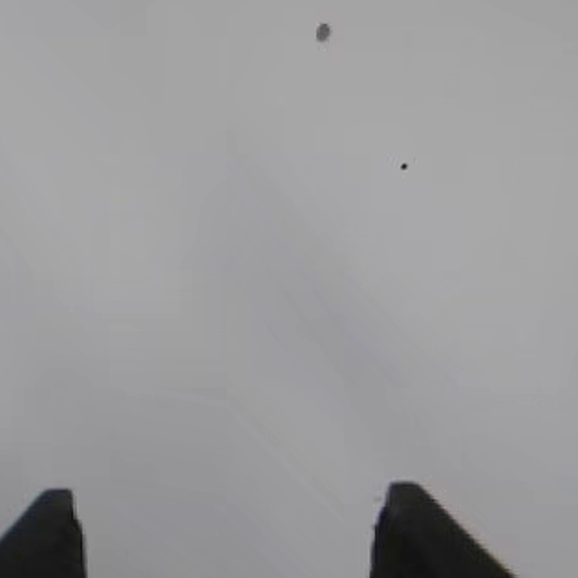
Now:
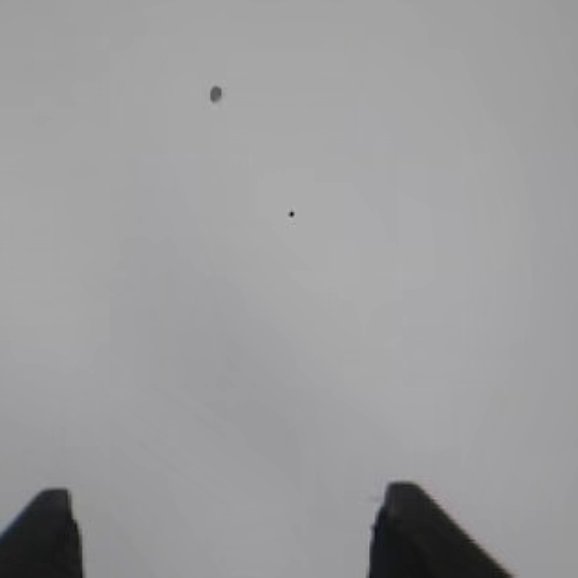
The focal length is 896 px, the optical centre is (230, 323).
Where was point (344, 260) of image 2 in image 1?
[453, 222]
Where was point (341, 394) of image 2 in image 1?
[441, 366]
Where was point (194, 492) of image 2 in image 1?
[279, 462]
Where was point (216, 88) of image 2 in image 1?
[324, 25]
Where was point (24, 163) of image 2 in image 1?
[112, 106]
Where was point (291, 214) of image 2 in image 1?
[403, 167]
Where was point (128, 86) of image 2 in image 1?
[226, 23]
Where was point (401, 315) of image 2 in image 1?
[513, 284]
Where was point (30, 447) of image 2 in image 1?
[111, 407]
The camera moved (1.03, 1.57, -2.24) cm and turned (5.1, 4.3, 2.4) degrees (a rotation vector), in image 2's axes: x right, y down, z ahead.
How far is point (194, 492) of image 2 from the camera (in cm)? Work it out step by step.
Match in image 1: (279, 462)
Lens distortion: small
Without the rotation = (279, 462) rotated by (-5.1, -4.3, -2.4) degrees = (220, 544)
Shift in y = 544 − 492 = 52 px
Pixels from centre = 544 − 323 = 221 px
Depth = (focal length × move down − pixels from centre × move ahead) ÷ shift = (896 × 1.57 − 221 × (-2.24)) ÷ 52 = (1406.72 − (-495.04)) ÷ 52 = 1901.76 ÷ 52 = 36.6 cm
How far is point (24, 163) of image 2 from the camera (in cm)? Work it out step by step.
Match in image 1: (112, 106)
Lens distortion: small
Without the rotation = (112, 106) rotated by (-5.1, -4.3, -2.4) degrees = (38, 193)
Shift in y = 193 − 163 = 30 px
Pixels from centre = 193 − 323 = -130 px
Depth = (focal length × move down − pixels from centre × move ahead) ÷ shift = (896 × 1.57 − (-130) × (-2.24)) ÷ 30 = (1406.72 − 291.2) ÷ 30 = 1115.52 ÷ 30 = 37.2 cm
